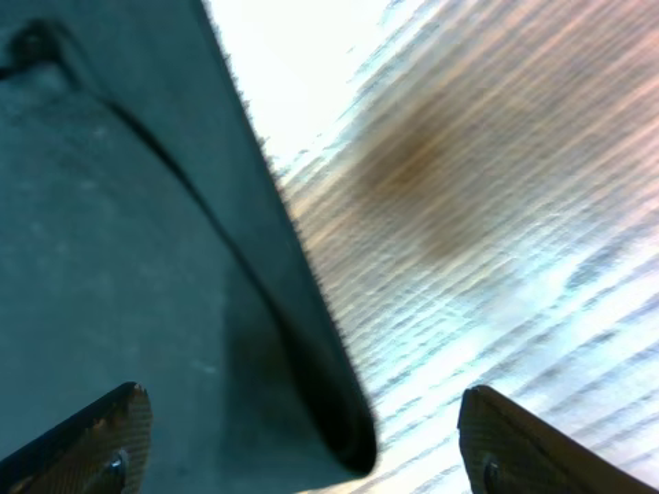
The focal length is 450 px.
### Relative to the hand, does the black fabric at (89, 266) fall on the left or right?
Left

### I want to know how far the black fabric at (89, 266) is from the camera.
14.6 cm

